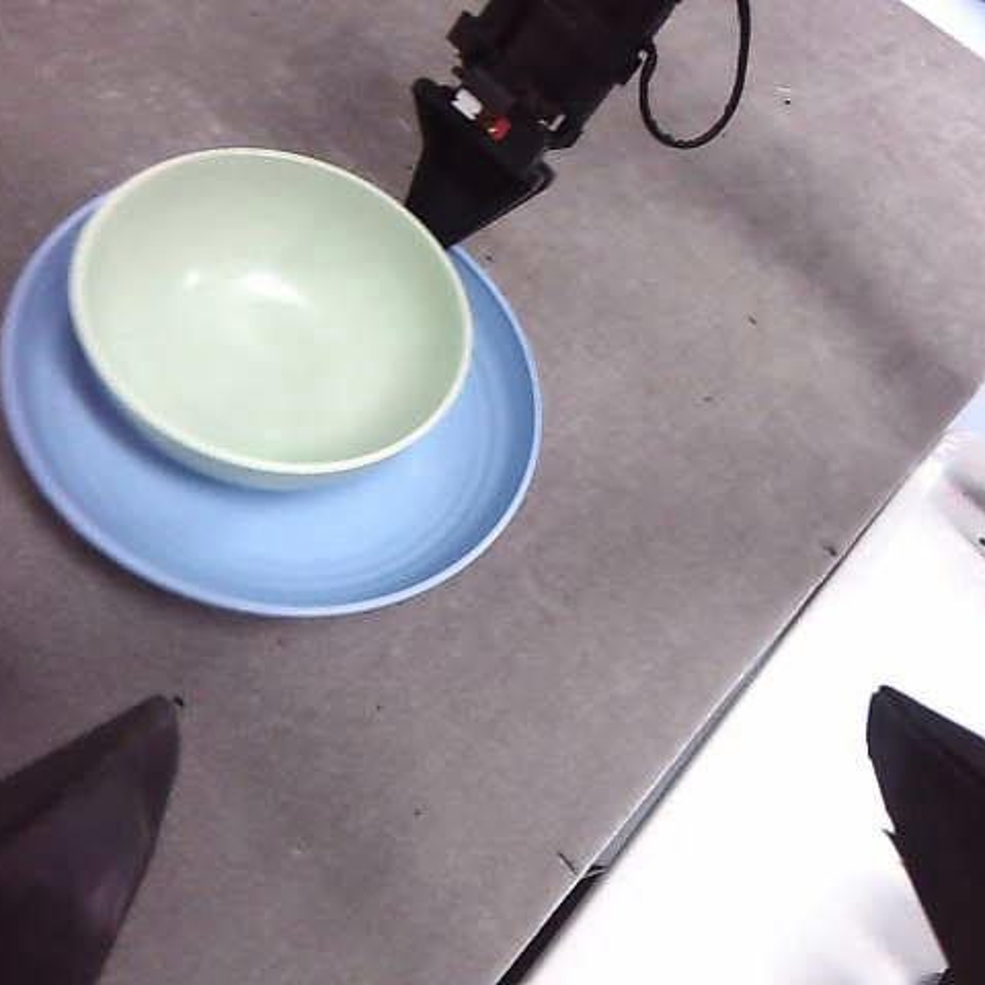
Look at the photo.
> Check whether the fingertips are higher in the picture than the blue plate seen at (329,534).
No
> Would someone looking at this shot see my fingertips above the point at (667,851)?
Yes
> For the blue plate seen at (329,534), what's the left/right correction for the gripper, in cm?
8.4cm left
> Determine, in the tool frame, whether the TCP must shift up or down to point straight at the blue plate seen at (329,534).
Down
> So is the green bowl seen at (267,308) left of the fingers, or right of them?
Left
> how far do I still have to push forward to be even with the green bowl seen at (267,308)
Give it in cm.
Approximately 32.3cm
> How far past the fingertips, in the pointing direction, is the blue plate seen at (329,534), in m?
Approximately 0.255m
